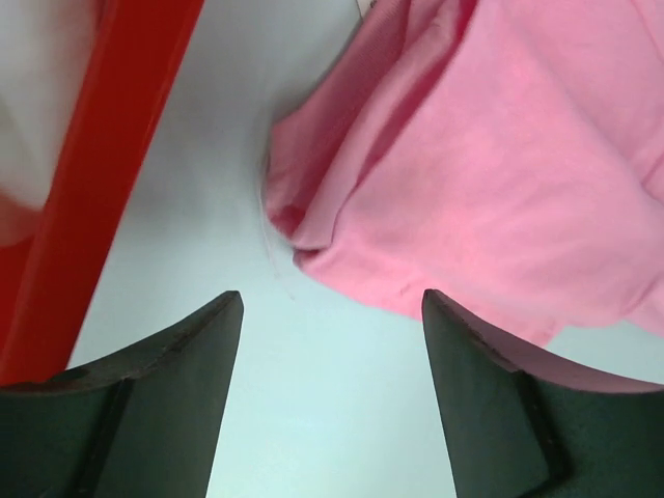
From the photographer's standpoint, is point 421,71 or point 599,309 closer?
point 421,71

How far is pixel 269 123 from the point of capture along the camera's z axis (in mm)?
155

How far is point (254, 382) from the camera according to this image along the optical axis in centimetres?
20.5

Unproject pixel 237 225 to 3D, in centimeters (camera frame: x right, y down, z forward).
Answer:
(-4.1, -1.0, 16.7)

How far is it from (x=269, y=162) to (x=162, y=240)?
0.170 feet

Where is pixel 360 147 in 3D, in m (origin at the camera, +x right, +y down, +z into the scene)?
(0.008, -0.038, 0.152)

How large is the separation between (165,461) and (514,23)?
0.184 metres

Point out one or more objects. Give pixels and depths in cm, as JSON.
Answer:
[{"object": "pink cloth", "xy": [498, 176], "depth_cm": 18.1}]

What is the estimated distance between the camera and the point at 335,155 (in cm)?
15.3

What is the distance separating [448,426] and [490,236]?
0.103m

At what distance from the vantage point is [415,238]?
18.2cm

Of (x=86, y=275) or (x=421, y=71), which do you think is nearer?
(x=86, y=275)

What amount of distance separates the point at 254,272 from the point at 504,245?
0.122m

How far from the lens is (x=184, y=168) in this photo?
0.152m

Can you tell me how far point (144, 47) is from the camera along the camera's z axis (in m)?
0.073

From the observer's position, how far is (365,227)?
0.177 m

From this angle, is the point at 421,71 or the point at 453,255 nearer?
the point at 421,71

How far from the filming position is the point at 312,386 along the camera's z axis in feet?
0.715
